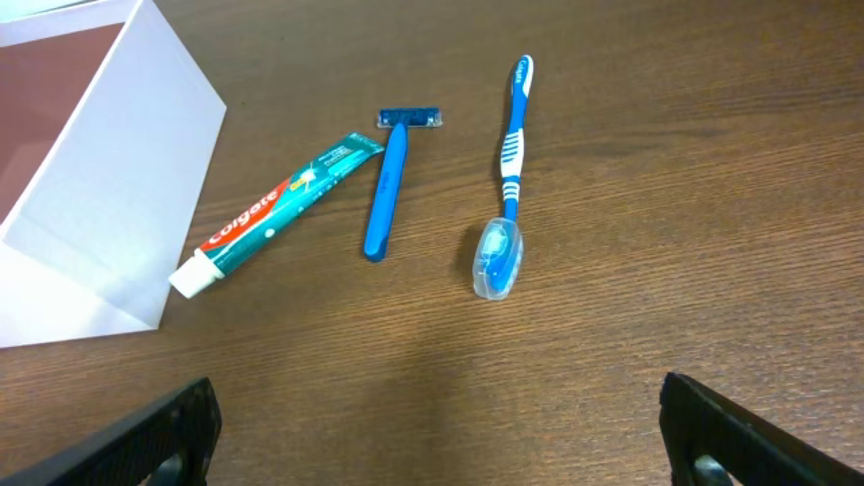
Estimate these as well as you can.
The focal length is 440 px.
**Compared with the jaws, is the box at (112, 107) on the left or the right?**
Left

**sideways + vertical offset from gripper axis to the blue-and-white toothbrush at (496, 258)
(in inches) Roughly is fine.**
Right 1 inch, down 1 inch

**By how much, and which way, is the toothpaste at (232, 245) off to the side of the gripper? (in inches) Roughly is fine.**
Left 4 inches

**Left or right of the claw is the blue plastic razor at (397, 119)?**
Left

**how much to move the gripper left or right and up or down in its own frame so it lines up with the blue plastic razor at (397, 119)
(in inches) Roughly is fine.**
Left 1 inch and up 1 inch

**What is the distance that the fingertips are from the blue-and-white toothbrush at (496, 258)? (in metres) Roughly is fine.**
0.12 metres

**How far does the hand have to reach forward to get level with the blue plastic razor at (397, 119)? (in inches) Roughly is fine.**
9 inches

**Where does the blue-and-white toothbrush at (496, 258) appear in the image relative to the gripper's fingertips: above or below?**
Above

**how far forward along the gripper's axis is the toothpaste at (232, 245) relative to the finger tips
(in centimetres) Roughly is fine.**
15 centimetres

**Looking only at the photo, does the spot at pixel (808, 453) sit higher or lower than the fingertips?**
Lower

